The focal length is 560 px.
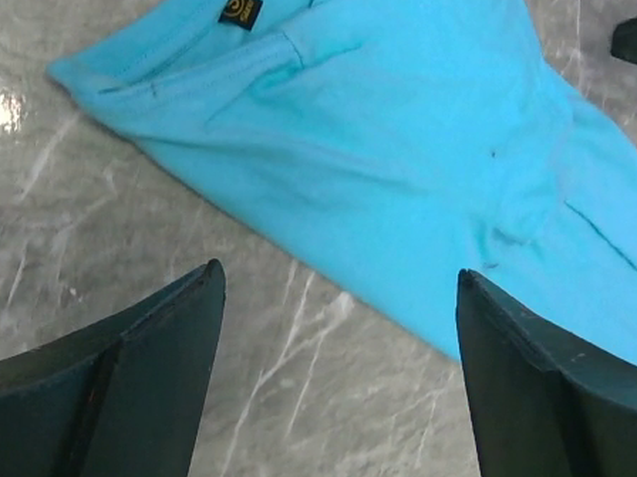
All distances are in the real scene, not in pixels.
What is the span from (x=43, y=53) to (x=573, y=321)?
0.398m

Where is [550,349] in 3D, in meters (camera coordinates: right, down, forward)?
(0.038, 0.018, 0.088)

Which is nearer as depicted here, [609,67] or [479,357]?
[479,357]

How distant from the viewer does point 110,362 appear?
0.088m

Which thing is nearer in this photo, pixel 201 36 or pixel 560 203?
pixel 201 36

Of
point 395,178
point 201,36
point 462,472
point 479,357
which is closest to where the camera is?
point 479,357

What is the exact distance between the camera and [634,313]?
1.569ft

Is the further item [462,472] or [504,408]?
[462,472]

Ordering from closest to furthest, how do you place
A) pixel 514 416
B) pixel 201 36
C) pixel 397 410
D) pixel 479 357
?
pixel 514 416 → pixel 479 357 → pixel 201 36 → pixel 397 410

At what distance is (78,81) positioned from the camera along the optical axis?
0.771 feet

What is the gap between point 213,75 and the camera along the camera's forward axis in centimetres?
25.3

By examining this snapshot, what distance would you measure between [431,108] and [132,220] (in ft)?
0.597

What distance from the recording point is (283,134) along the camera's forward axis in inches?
10.96

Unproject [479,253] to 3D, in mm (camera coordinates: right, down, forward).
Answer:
(108, 10, 367)

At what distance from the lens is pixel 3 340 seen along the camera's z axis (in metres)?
0.238

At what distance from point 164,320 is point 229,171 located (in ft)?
0.543

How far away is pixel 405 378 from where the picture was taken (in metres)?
0.352

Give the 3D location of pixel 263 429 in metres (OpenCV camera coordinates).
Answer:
(-0.029, 0.102, 0.305)

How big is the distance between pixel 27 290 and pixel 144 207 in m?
0.058

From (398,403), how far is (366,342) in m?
0.051

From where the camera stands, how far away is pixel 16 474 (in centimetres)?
6.6

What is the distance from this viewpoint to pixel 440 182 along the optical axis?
0.340 metres

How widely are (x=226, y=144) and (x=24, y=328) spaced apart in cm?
11.5
